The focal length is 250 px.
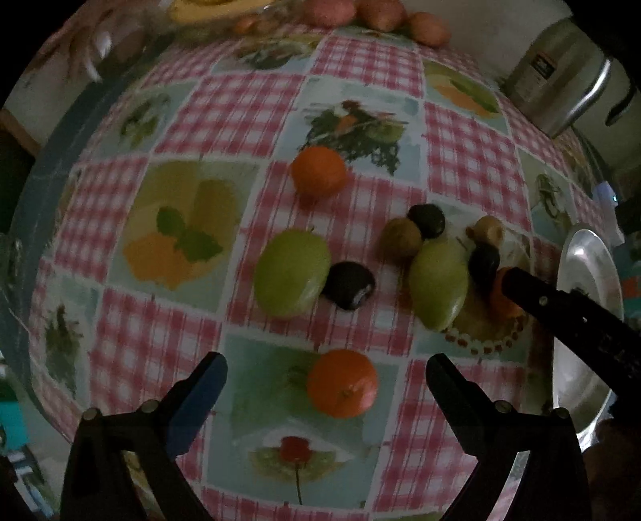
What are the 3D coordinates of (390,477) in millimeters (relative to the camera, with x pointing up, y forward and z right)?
(-142, 133, 48)

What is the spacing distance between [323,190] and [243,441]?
175 mm

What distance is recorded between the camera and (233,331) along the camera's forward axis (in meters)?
0.151

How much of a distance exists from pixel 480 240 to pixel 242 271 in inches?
6.92

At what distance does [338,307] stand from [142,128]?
0.925 feet

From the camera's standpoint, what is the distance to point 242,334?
151 millimetres

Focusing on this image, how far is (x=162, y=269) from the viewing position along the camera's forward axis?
15.5 centimetres

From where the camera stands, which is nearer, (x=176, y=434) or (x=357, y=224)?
(x=176, y=434)

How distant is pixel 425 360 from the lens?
15.4 cm

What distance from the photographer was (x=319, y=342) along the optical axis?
153 millimetres

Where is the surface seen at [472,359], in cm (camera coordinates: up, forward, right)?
(-5.8, 15.5, 11.1)

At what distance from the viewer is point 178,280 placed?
0.507 feet

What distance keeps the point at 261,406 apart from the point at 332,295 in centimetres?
8.6

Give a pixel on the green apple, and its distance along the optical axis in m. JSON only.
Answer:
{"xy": [292, 273], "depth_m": 0.126}

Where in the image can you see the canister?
[561,67]

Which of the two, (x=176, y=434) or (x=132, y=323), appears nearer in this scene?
(x=176, y=434)

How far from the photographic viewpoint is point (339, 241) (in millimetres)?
165

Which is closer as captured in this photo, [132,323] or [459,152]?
[132,323]

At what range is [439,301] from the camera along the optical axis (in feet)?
0.424
